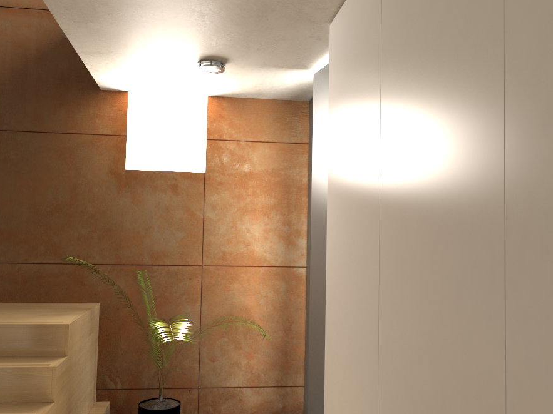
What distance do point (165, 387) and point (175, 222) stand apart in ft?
4.05

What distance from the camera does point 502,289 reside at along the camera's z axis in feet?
3.82

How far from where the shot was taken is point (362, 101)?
2.19 m

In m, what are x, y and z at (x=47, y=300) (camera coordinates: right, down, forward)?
(-1.68, 0.68, 4.05)

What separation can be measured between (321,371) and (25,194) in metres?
2.49

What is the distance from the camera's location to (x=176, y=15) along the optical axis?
2745mm

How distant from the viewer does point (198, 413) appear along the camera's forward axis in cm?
416

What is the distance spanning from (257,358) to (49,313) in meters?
1.56

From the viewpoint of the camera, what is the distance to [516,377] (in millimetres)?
1103

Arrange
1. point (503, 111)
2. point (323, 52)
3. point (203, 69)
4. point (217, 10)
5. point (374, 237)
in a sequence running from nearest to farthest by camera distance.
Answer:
point (503, 111)
point (374, 237)
point (217, 10)
point (323, 52)
point (203, 69)

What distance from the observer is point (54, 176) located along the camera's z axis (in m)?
4.11

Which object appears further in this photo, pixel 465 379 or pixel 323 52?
pixel 323 52

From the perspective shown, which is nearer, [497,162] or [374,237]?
[497,162]

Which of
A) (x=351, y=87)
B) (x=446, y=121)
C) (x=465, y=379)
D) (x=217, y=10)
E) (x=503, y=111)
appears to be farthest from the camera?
(x=217, y=10)

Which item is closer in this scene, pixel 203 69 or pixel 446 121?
pixel 446 121

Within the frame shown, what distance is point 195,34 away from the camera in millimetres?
2994

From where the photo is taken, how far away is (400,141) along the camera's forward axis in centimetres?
177

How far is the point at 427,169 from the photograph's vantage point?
156 cm

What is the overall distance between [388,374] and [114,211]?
2.86m

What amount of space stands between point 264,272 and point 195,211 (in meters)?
0.71

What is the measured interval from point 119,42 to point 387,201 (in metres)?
2.02

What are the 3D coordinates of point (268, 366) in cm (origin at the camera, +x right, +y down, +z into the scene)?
(-6, 122, 426)

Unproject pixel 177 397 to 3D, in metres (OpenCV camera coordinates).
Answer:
(-0.74, 1.42, 4.15)
